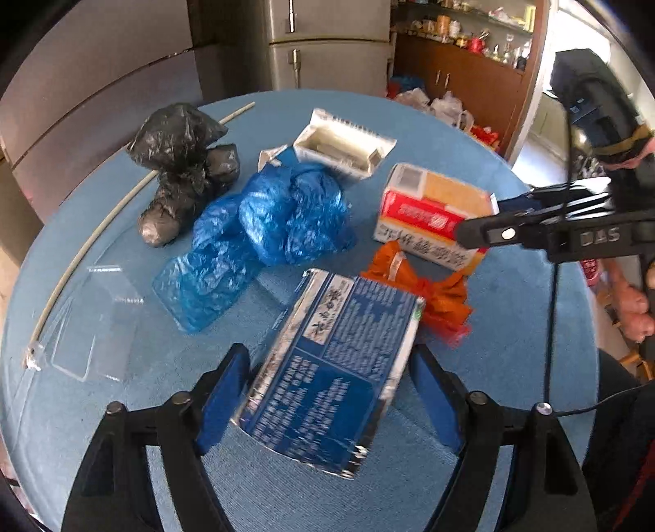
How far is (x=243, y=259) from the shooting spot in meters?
0.155

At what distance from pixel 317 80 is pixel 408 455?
910 mm

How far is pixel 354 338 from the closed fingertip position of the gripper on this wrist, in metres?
0.034

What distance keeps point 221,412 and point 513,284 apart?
21.4 centimetres

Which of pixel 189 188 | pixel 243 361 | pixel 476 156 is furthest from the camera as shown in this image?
pixel 476 156

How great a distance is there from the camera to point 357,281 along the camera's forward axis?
11.4 centimetres

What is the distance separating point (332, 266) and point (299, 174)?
6.9cm

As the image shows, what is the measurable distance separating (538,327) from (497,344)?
0.168 feet

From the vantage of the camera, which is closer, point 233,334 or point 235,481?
point 235,481

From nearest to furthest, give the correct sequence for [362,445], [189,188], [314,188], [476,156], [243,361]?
1. [362,445]
2. [243,361]
3. [314,188]
4. [189,188]
5. [476,156]

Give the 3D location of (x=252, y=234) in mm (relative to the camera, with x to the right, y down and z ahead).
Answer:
(-40, -25, 132)

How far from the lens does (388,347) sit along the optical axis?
0.321 feet

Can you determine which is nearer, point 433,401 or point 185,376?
point 433,401

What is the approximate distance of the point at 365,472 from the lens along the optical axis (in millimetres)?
101

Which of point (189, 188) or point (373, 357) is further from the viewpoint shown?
point (189, 188)

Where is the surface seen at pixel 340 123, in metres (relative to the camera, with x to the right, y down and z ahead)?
(0.007, -0.077, 0.107)

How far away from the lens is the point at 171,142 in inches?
5.81

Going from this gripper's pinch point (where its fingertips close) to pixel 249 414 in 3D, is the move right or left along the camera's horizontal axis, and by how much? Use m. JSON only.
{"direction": "left", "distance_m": 0.030}

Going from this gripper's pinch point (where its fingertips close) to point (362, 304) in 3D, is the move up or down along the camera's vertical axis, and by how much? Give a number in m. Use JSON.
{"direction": "up", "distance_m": 0.024}

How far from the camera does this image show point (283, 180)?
126 millimetres

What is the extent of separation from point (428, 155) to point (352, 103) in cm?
21.6

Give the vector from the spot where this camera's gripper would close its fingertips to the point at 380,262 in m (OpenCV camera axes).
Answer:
(0.032, -0.045, 0.015)

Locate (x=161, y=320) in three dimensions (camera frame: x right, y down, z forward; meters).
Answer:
(-0.117, 0.029, 0.148)

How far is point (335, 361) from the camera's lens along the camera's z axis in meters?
0.096

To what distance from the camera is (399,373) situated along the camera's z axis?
92 mm

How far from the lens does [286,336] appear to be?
0.102 meters

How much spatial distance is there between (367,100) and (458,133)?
0.185 m
